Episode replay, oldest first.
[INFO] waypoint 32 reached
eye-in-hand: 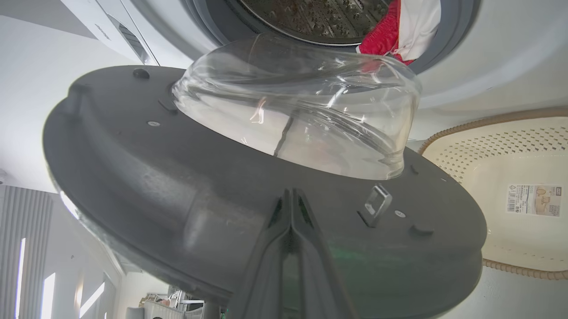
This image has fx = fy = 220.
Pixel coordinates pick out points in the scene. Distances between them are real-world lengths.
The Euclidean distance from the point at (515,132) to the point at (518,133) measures 7 mm.
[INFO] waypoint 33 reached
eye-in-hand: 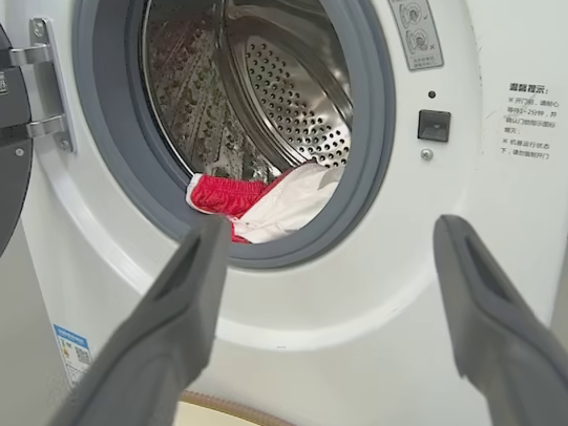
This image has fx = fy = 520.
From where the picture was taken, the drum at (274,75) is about 847 mm away.
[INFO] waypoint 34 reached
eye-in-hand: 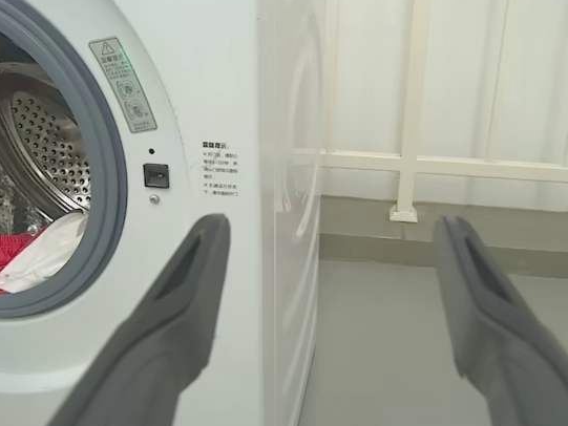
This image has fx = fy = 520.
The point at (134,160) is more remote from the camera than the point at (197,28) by 71 mm.
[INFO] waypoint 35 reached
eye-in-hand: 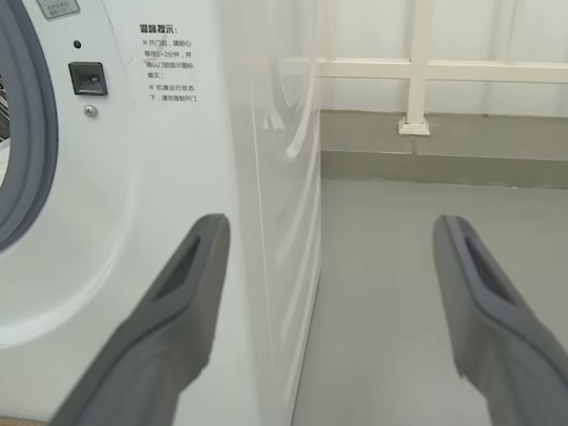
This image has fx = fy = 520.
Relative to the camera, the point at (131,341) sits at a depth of 78 mm.
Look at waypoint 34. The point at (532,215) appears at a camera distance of 1443 mm.
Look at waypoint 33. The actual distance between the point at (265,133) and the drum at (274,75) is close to 102 mm.
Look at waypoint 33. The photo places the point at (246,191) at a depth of 563 mm.
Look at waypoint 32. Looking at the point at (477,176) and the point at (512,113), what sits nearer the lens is the point at (512,113).
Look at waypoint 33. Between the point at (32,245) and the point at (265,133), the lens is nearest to the point at (32,245).
